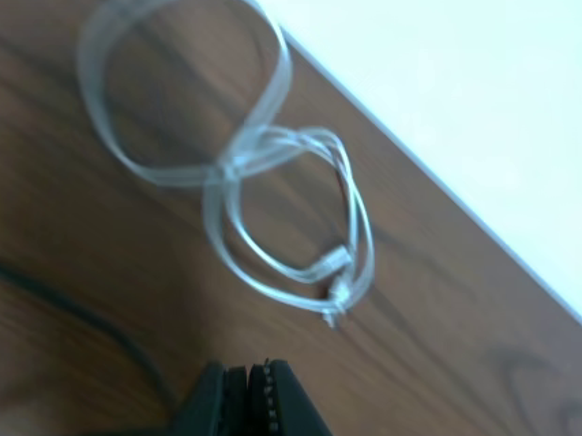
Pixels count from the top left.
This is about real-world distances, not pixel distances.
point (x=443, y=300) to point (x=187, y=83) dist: 23.6 centimetres
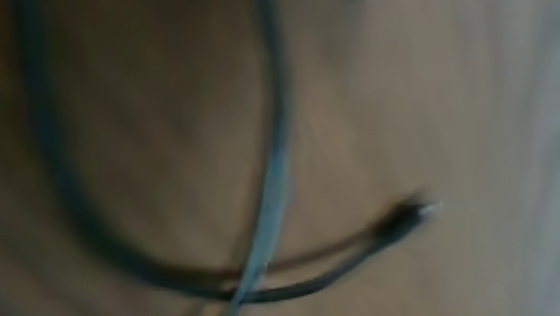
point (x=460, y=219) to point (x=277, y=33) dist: 14.4 centimetres
